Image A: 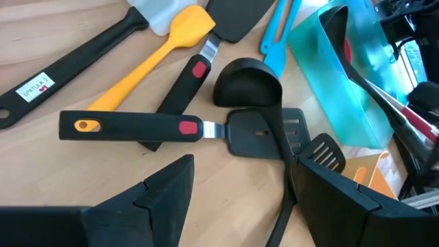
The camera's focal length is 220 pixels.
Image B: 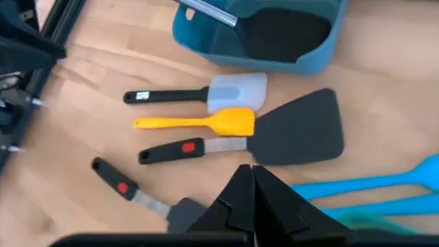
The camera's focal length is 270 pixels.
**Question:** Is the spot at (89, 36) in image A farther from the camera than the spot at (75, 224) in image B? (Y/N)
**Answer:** N

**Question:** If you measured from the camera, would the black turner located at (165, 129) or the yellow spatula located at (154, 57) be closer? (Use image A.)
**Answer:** the black turner

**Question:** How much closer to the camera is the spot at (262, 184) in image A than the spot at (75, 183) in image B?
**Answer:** 15.7 cm

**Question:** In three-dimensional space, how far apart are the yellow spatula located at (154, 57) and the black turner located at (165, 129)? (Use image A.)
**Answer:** approximately 9.1 cm

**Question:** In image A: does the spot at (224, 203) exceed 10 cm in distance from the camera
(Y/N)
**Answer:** Y

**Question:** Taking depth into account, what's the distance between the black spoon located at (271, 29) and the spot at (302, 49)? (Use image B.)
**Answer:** approximately 5.2 cm

